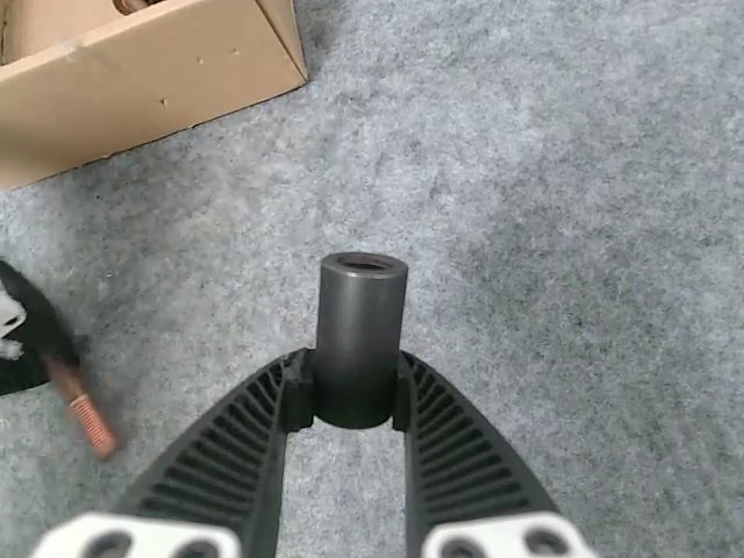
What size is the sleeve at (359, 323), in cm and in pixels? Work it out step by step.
Actual size ≈ 4.2 cm
Edges: (351, 427), (365, 252)
Apparent size = sqrt((365 - 351)^2 + (427 - 252)^2) = 176 px
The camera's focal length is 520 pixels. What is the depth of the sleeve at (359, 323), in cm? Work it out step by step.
Distance = focal length * actual size / apparent size = 520 * 4.2 / 176 = 12.4 cm
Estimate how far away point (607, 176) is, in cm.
22.0
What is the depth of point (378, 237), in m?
0.236
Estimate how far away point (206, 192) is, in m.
0.264
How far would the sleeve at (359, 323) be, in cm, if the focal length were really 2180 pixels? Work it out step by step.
Distance = focal length * actual size / apparent size = 2180 * 4.2 / 176 = 52.0 cm
